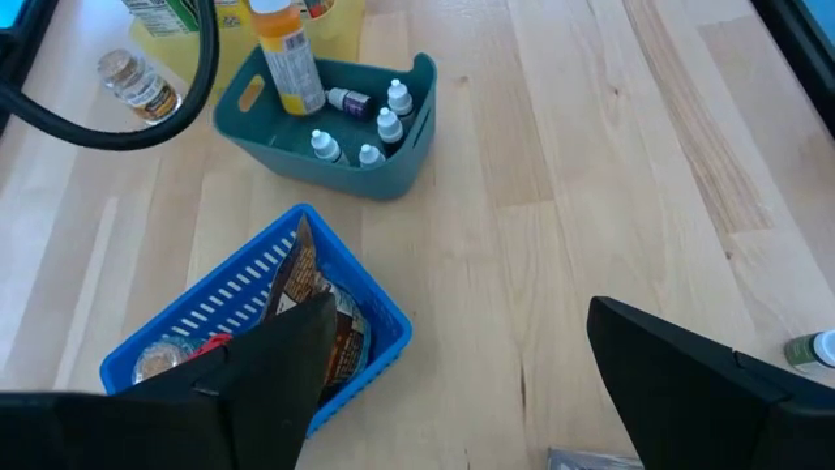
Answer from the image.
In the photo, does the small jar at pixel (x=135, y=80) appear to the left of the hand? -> Yes
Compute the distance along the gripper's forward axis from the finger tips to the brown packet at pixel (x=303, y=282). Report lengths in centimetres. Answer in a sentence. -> The approach depth from the fingertips to the brown packet at pixel (x=303, y=282) is about 9 centimetres.
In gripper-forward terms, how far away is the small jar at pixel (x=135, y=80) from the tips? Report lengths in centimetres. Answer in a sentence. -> Moving straight along its axis, the tool tip reaches the level of the small jar at pixel (x=135, y=80) after 29 centimetres.
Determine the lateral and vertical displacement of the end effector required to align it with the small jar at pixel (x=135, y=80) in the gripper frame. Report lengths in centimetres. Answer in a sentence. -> The alignment correction needed for the small jar at pixel (x=135, y=80) in the tool frame is 26 centimetres left and 6 centimetres up.
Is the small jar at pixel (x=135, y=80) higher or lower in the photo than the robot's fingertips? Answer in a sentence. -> In the photo, the small jar at pixel (x=135, y=80) appears higher than the robot's fingertips.
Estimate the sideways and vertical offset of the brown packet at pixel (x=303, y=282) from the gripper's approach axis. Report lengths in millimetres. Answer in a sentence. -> The alignment correction needed for the brown packet at pixel (x=303, y=282) in the gripper's frame is 68 millimetres left and 35 millimetres down.
